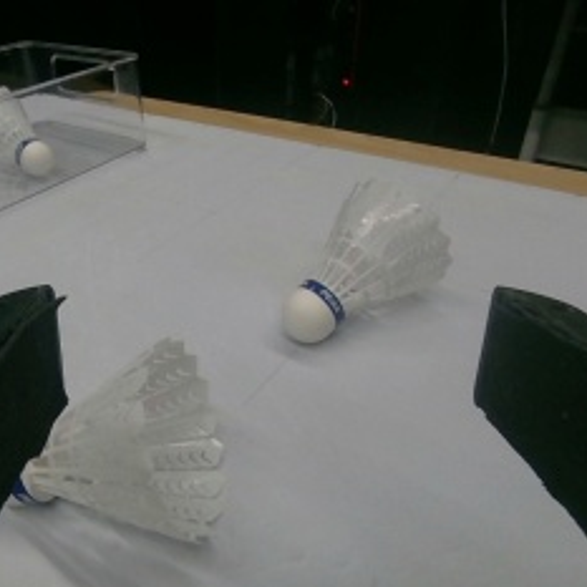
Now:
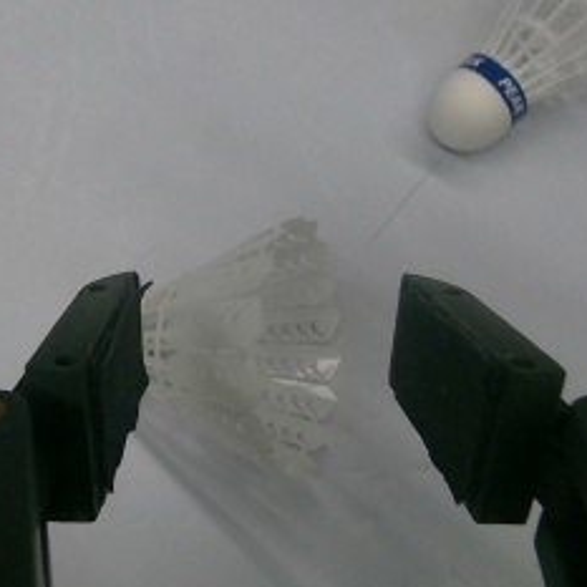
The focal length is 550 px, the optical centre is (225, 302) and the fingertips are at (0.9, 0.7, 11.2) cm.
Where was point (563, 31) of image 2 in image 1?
[351, 263]
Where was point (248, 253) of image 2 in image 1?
[129, 371]
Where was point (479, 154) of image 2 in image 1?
[321, 346]
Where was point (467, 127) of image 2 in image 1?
[307, 323]
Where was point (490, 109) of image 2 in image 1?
[318, 309]
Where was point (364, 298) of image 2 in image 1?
[243, 437]
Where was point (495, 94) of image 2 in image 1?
[319, 300]
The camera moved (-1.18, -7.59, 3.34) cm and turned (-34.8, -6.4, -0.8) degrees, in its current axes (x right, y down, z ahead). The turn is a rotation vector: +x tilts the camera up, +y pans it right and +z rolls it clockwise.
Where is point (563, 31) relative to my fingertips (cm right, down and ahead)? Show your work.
Match in image 1: (351, 263)
Lens distortion: small
Without the rotation = (351, 263) rotated by (34.8, 6.4, 0.8) degrees = (470, -149)
Shift in y = -149 - 31 = -180 px
Pixels from centre = -149 - 302 = -451 px
Depth = (focal length * move down - pixels from centre * move ahead) / shift = (550 * (-7.59) - (-451) * 3.34) / (-180) = (-4174.5 - (-1506.34)) / (-180) = -2668.16 / (-180) = 14.8 cm
Right of the camera: about 9.2 cm
Down from the camera: about -7.4 cm
From the fingertips = (right, down, depth) - fingertips = (9.2, -7.4, 14.8) - (0.9, 0.7, 11.2) = (8.3, -8.1, 3.6) cm
Between the fingers? no
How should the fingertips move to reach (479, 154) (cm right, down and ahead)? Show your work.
Match in image 1: (321, 346)
Lens distortion: small
Without the rotation = (321, 346) rotated by (34.8, 6.4, 0.8) degrees = (410, -21)
Shift in y = -21 - 154 = -175 px
Pixels from centre = -21 - 302 = -323 px
Depth = (focal length * move down - pixels from centre * move ahead) / shift = (550 * (-7.59) - (-323) * 3.34) / (-175) = (-4174.5 - (-1078.82)) / (-175) = -3095.68 / (-175) = 17.7 cm
Right of the camera = (x - centre x) * depth / focal length = (479 - 225) * 17.7 / 550 = 8.2 cm
Down from the camera = (y - centre y) * depth / focal length = (154 - 302) * 17.7 / 550 = -4.8 cm
From the fingertips = (right, down, depth) - fingertips = (8.2, -4.8, 17.7) - (0.9, 0.7, 11.2) = (7.3, -5.5, 6.5) cm
Between the fingers? no
